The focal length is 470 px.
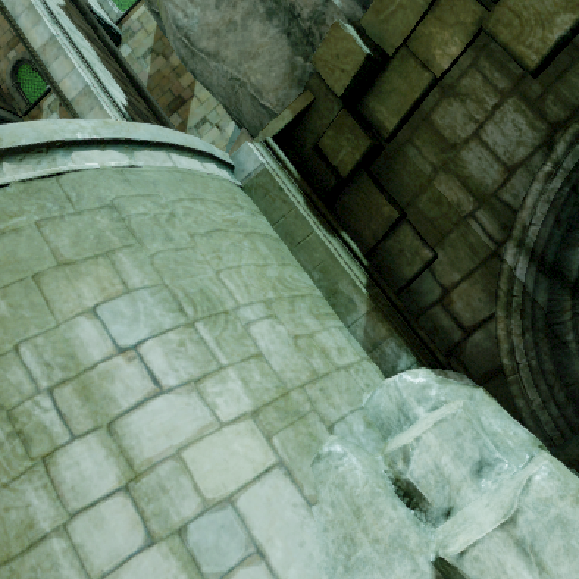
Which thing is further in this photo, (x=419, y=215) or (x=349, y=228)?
(x=349, y=228)

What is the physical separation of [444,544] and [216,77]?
228 inches

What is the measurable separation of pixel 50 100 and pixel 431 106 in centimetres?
1520

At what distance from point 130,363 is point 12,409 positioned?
0.69m

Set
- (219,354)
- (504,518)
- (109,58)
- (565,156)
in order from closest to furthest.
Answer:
(504,518) < (219,354) < (565,156) < (109,58)

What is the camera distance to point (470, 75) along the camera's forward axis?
4.54 m

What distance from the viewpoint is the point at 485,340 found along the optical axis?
4676mm

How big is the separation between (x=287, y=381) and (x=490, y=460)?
1521 millimetres

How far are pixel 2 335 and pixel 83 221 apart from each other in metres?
1.00

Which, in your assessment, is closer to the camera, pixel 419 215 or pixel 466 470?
pixel 466 470

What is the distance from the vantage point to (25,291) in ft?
10.8

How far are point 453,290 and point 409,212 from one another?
97 centimetres

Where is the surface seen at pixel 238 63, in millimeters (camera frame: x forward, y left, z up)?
(5942, 566, 2668)

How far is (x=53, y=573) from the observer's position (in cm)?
255

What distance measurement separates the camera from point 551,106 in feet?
13.5

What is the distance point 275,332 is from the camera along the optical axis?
370 cm

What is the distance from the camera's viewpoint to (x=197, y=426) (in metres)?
3.00

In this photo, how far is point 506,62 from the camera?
433 cm

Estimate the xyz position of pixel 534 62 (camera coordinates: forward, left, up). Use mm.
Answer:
(4043, -2138, 1958)

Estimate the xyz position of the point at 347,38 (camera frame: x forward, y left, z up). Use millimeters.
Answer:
(4895, -612, 2495)

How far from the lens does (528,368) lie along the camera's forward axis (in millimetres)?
4401

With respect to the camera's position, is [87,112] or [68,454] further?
[87,112]

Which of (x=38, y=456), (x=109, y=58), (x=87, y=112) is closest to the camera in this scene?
(x=38, y=456)
